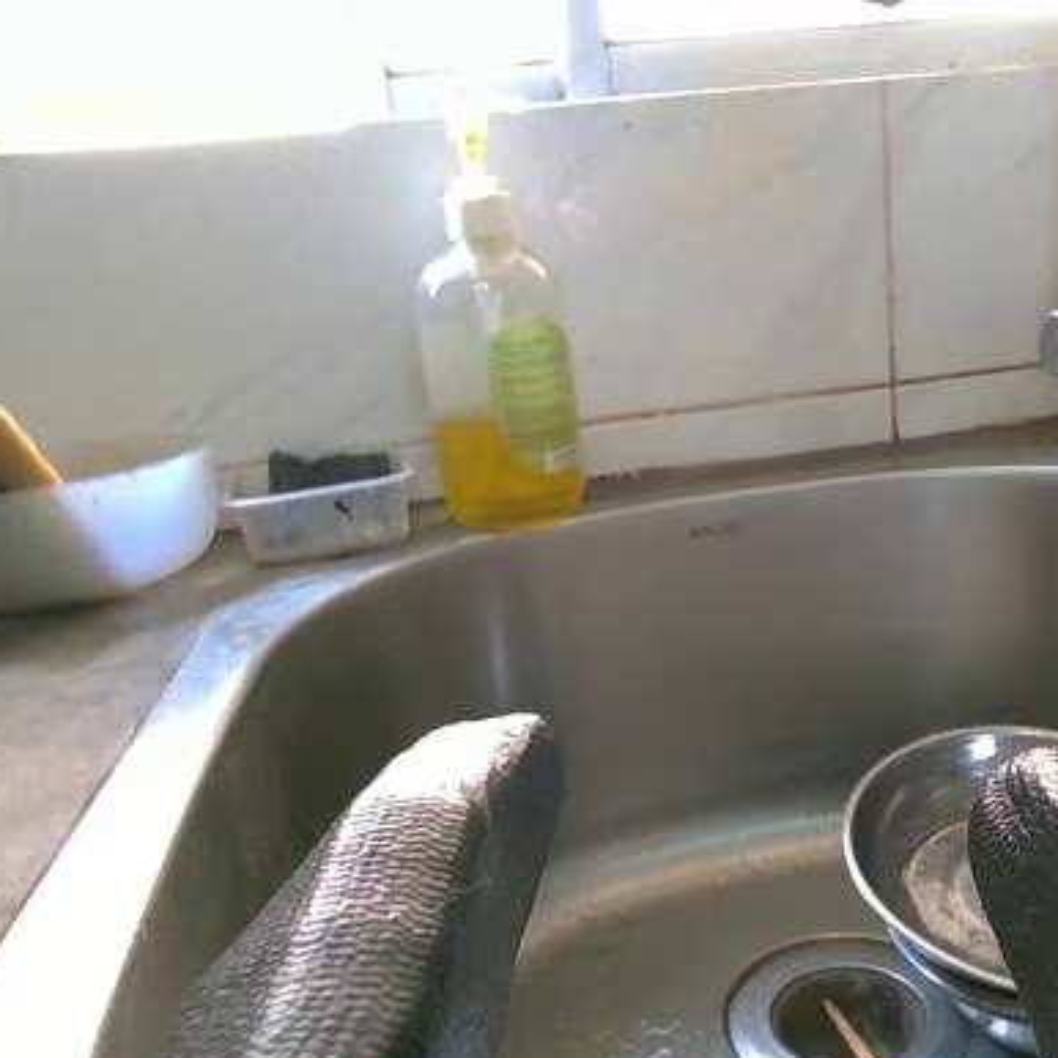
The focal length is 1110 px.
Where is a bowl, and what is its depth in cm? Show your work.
Pixel: (127, 519)
Endpoints: (46, 485), (75, 602)
Size in the image = sqrt((75 - 46)^2 + (602 - 485)^2) = 121 px
Real size: about 5.2 cm
Distance = focal length * real size / size in the image = 1110 * 5.2 / 121 = 47.7 cm
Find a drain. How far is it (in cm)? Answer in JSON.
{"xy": [779, 1029], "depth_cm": 50.3}
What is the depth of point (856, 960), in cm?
53.5
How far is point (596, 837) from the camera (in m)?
0.584
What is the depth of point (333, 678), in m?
0.451
